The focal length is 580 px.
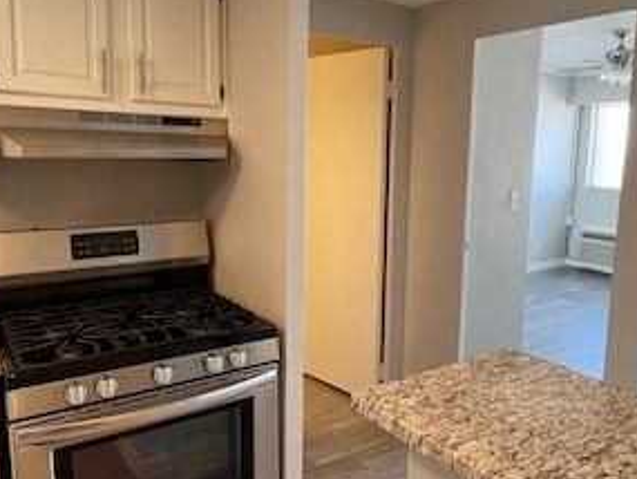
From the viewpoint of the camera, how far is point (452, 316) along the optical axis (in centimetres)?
332

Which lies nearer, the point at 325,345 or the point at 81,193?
the point at 81,193

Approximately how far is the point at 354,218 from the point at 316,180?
407mm

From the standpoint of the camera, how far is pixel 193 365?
190 centimetres

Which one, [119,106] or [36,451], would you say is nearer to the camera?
[36,451]

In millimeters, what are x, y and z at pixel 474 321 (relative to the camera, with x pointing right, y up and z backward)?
(955, -489, -3387)

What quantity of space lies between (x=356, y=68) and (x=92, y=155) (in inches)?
78.4

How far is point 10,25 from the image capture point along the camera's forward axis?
1.97 meters

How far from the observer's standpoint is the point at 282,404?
7.10ft

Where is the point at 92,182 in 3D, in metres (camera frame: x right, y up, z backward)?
(-0.91, 0.23, -2.45)

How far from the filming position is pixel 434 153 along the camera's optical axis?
3.33 metres

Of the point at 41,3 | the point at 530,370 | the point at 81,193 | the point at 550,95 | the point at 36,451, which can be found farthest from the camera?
the point at 550,95

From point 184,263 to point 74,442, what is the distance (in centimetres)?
92

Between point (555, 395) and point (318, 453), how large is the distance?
2.23 metres

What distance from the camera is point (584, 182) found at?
781 centimetres

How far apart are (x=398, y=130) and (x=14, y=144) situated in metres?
2.13

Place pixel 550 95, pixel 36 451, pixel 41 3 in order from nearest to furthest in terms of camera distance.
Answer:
pixel 36 451
pixel 41 3
pixel 550 95

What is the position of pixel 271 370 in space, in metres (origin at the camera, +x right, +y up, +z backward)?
(-0.15, -0.46, -2.07)

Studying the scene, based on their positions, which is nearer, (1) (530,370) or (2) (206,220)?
(1) (530,370)

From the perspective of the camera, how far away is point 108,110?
2154mm

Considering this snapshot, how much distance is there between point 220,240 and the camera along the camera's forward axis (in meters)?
2.51

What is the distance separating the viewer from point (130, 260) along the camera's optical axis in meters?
2.36

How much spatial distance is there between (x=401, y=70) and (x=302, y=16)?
1550mm
